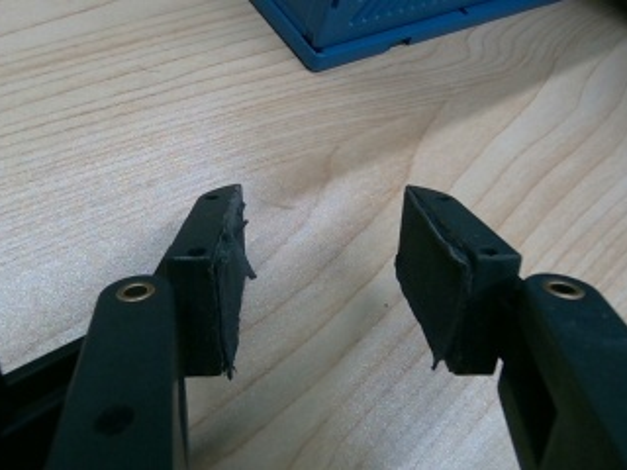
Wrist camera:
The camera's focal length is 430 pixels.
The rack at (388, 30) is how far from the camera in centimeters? 16.7 centimeters
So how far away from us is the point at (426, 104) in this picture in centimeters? 16.2 centimeters
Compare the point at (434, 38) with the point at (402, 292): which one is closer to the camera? the point at (402, 292)
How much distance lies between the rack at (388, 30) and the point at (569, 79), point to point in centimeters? 9.4 centimeters
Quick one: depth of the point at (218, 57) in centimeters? 14.5 centimeters
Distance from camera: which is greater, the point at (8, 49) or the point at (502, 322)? the point at (8, 49)
